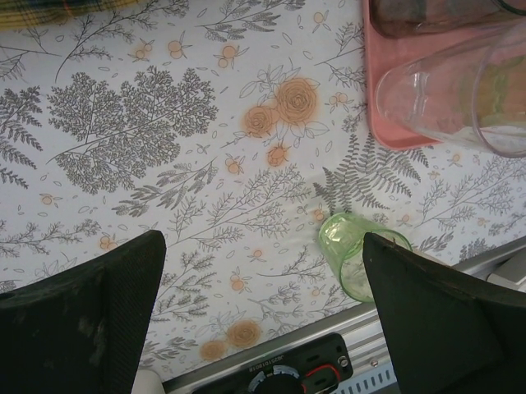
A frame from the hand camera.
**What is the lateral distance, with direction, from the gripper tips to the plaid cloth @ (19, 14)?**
7.1 inches left.

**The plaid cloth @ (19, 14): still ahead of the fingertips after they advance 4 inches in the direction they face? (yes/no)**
Yes.

